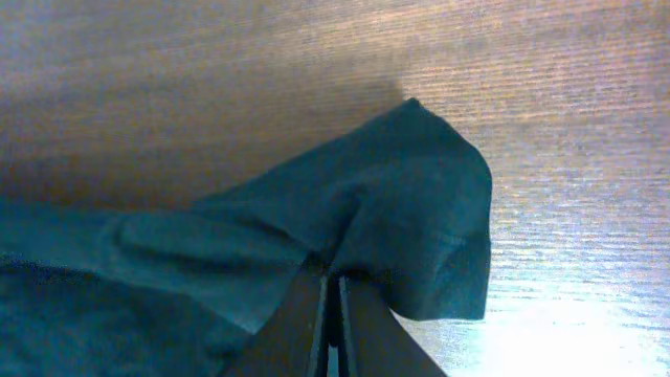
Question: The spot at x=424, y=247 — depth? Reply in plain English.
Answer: Maybe 6.4 inches.

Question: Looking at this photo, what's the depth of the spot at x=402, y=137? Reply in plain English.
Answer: Depth: 7.0 inches.

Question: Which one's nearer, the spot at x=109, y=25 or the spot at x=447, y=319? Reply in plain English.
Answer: That would be the spot at x=447, y=319.

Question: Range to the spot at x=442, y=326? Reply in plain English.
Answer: 7.1 inches, roughly.

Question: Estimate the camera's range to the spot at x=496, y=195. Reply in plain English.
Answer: Its depth is about 6.8 inches.

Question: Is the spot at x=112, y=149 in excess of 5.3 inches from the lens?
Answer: yes

